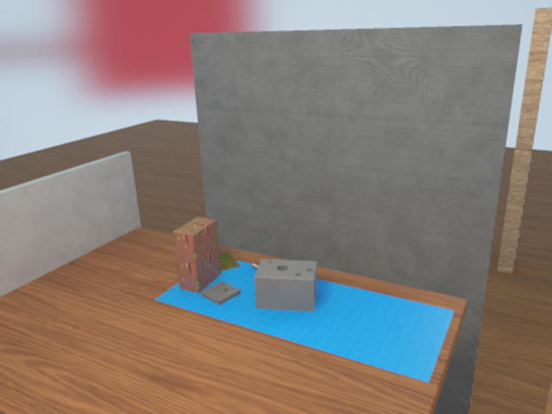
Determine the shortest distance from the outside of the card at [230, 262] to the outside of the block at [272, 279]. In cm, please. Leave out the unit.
12.2
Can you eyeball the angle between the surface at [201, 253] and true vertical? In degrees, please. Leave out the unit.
0
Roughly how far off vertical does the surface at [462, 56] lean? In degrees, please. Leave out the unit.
0
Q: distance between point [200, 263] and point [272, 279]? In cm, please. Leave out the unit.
17.9
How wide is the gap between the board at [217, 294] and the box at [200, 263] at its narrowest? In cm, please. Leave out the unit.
1.0
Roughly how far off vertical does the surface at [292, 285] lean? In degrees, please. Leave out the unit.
0
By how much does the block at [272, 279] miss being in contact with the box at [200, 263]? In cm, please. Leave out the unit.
12.0
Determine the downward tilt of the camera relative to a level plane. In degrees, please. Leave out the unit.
21
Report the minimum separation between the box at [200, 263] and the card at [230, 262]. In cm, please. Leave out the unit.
1.3
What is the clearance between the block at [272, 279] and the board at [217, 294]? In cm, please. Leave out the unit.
4.4
